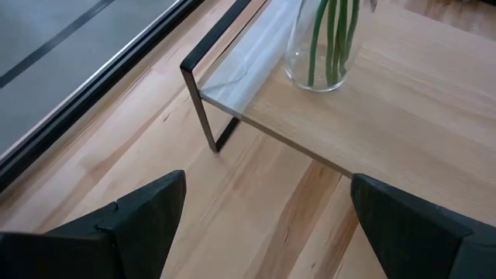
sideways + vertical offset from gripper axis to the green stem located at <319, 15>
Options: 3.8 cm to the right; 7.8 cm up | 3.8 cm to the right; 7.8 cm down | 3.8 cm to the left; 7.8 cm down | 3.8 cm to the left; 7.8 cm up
3.8 cm to the right; 7.8 cm up
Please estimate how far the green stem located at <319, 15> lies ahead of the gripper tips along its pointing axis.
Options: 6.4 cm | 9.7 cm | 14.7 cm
9.7 cm
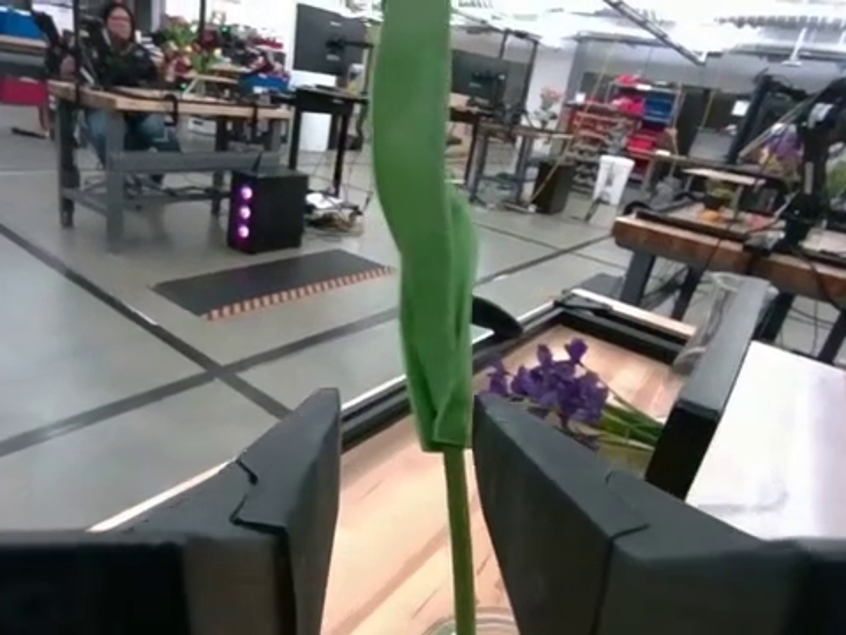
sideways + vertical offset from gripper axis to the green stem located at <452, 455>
0.7 cm to the right; 0.7 cm down
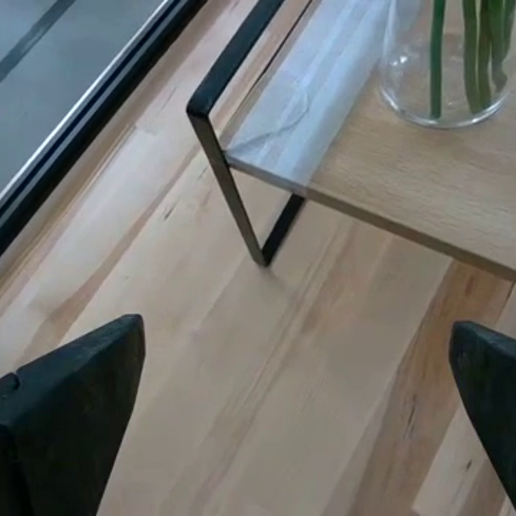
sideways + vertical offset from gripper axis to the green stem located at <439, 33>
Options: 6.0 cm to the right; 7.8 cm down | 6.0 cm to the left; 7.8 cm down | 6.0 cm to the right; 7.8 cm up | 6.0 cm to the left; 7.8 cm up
6.0 cm to the right; 7.8 cm up
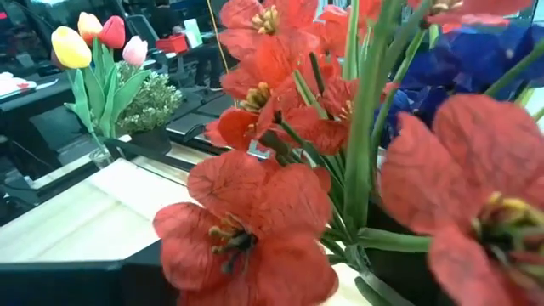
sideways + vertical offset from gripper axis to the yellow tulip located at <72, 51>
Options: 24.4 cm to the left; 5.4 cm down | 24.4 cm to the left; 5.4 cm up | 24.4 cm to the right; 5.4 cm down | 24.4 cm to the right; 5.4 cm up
24.4 cm to the left; 5.4 cm up
